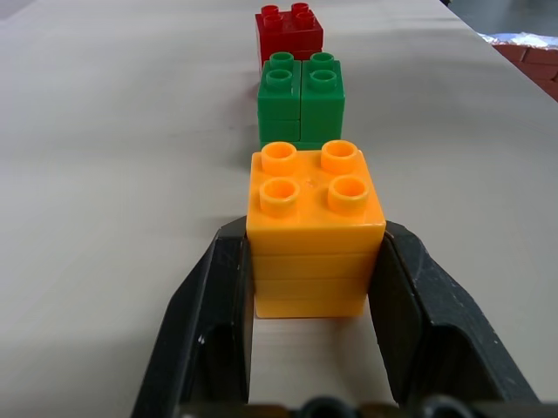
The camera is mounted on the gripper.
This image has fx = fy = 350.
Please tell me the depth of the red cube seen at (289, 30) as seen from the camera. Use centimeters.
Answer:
Roughly 16.0 centimeters
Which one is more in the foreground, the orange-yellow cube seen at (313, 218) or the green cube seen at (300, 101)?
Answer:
The orange-yellow cube
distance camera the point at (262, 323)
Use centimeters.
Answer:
Roughly 9.2 centimeters
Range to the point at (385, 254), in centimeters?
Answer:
Roughly 7.9 centimeters
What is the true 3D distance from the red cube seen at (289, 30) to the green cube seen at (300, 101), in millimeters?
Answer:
Roughly 70 millimeters
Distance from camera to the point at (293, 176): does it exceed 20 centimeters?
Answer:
No
